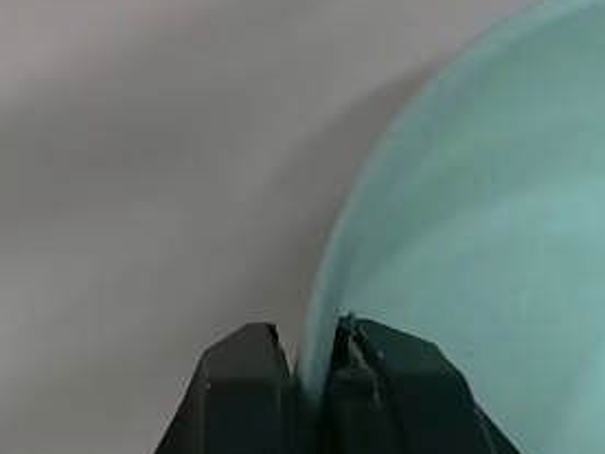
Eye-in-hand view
The distance between the lens and point <527, 257> is 13.1 cm.
Point <264, 33> has a depth from the camera of 17.2 cm.
The z-distance from the camera to point <533, 301> is 13.2 cm.
Along the camera's viewing axis, point <145, 224> is 15.1 cm out.
By my estimate, point <33, 77> is 15.3 cm from the camera.
